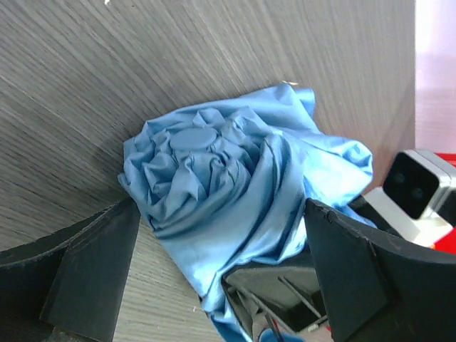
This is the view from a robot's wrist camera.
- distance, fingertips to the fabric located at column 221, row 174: 0.022 meters
